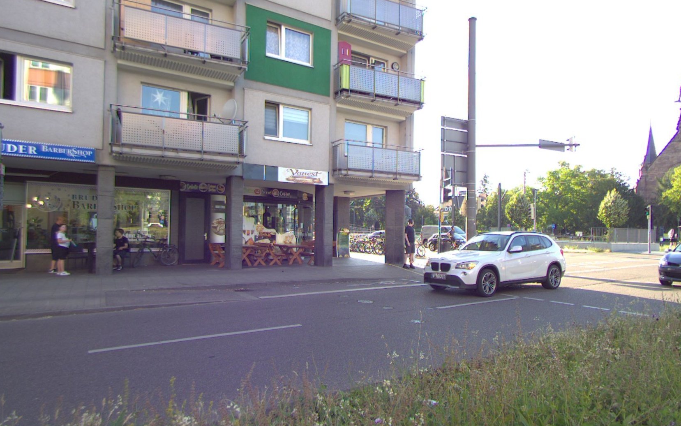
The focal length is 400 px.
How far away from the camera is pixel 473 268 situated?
31.8 feet

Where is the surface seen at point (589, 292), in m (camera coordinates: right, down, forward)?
(5.91, 1.83, 9.46)

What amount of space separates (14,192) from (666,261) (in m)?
20.3

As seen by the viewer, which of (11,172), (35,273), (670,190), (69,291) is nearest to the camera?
(69,291)

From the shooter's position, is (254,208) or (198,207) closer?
(198,207)

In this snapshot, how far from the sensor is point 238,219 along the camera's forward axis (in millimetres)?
16819

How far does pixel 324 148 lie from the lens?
1544 cm

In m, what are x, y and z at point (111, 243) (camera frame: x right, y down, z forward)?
(-7.73, 0.99, 13.78)

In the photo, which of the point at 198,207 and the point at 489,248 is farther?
the point at 198,207

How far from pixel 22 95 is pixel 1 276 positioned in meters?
4.69

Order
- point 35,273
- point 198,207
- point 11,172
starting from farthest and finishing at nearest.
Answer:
point 198,207 → point 11,172 → point 35,273

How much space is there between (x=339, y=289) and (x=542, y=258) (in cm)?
554

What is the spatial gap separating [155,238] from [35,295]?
6944mm

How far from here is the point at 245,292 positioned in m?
9.74

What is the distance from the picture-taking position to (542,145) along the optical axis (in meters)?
22.4

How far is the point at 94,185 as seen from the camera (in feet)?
38.7

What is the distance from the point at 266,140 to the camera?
46.9 ft

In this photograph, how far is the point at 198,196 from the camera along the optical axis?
52.2 ft

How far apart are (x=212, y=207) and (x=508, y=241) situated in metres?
11.1

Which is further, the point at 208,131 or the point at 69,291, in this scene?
the point at 208,131

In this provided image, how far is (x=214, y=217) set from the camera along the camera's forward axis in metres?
16.3

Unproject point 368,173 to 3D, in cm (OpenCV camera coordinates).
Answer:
(108, -146, 1567)

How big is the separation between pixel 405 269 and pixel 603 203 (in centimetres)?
5068
